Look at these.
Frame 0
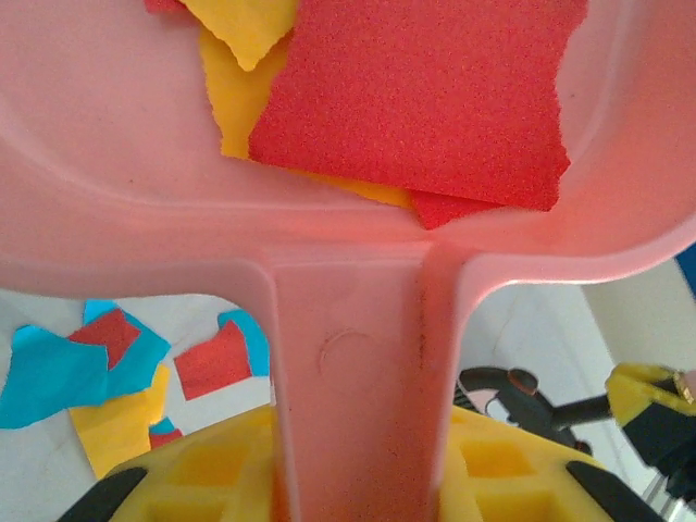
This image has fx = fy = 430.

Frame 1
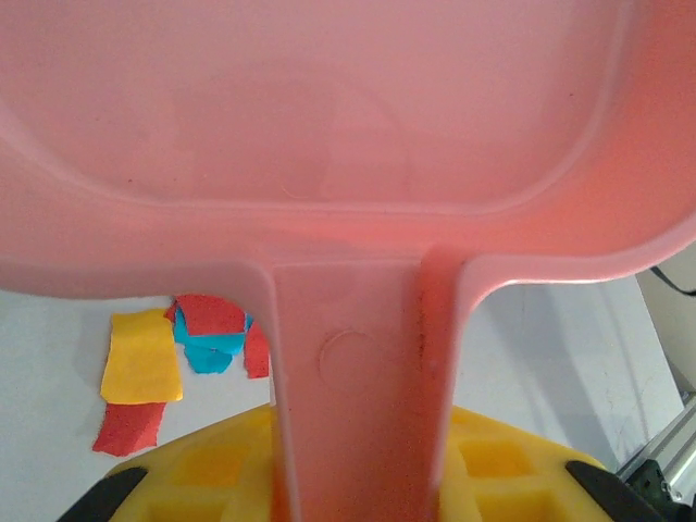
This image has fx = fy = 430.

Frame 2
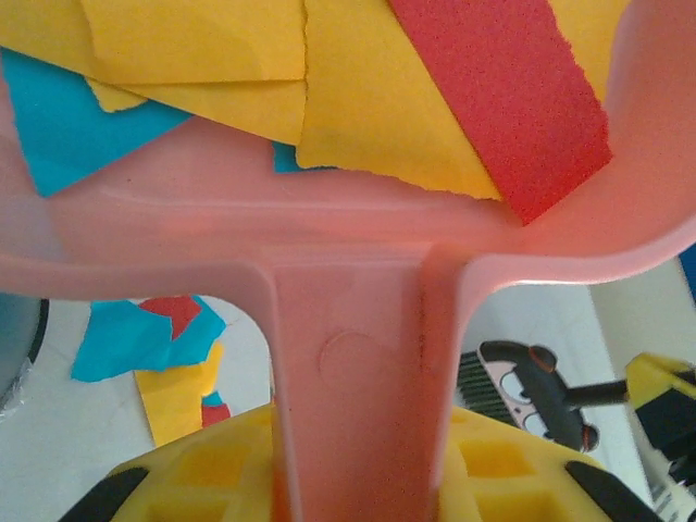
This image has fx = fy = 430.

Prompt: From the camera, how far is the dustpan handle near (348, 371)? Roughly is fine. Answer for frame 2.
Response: It's about 63 millimetres away.

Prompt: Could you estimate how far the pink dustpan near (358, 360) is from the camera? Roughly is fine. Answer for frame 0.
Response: 62 millimetres.

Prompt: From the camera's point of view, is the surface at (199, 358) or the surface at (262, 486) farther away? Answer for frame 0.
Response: The surface at (199, 358) is the more distant one.

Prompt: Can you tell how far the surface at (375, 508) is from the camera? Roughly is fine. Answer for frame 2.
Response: Its depth is about 67 millimetres.

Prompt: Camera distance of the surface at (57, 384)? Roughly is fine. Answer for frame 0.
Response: Looks like 304 millimetres.

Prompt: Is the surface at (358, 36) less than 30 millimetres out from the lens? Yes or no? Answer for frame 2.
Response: no

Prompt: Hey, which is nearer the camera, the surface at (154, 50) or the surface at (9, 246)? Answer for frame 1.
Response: The surface at (9, 246) sits closer.

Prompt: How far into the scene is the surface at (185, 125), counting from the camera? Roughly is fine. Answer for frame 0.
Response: That's 80 millimetres.

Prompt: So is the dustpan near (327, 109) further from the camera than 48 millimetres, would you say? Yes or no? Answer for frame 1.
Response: yes

